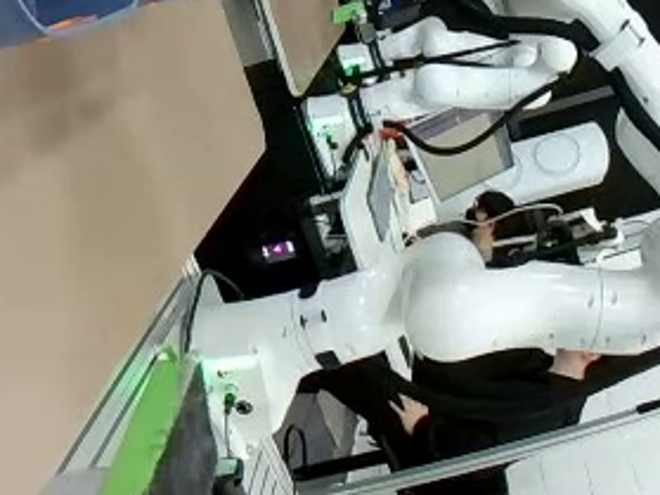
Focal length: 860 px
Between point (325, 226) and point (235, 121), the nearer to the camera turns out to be point (235, 121).
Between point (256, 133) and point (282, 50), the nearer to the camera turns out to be point (256, 133).
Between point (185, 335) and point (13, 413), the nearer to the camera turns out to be point (13, 413).
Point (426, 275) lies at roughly 102 centimeters from the camera.
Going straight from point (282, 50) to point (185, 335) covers 101 centimeters.
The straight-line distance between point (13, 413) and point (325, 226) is 179 centimeters.
